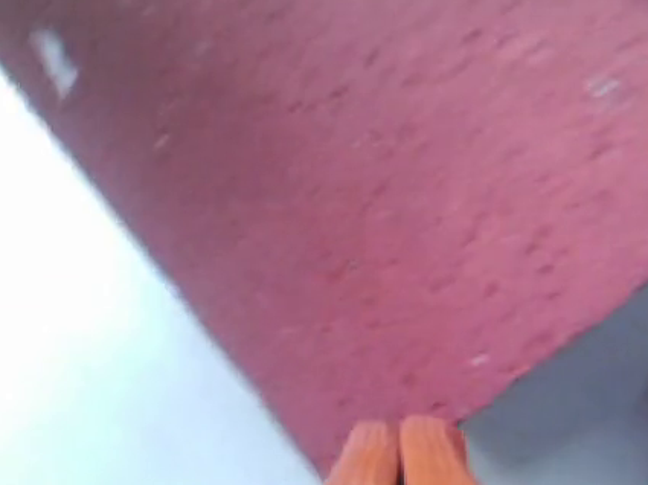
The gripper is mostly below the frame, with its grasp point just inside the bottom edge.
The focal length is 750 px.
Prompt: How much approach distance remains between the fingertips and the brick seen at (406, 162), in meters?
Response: Around 0.026 m

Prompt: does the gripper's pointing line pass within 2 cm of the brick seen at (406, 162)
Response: No

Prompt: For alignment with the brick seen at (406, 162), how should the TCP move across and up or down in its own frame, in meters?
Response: 0.001 m to the right, 0.045 m up

